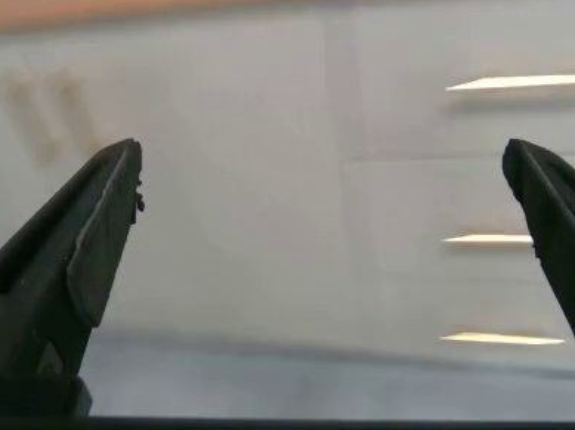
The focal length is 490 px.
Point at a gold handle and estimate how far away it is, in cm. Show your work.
Position in the image: (14, 84)
Edges: (7, 73), (49, 161)
Apparent size = √((49 − 7)² + (161 − 73)²) = 98 px
True size ≈ 14.5 cm
Distance = focal length × true size / apparent size = 490 × 14.5 / 98 = 72.5 cm
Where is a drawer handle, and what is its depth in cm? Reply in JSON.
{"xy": [559, 80], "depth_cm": 53.0}
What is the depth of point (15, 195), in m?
0.83
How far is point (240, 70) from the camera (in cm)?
60.9
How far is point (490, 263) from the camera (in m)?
0.71
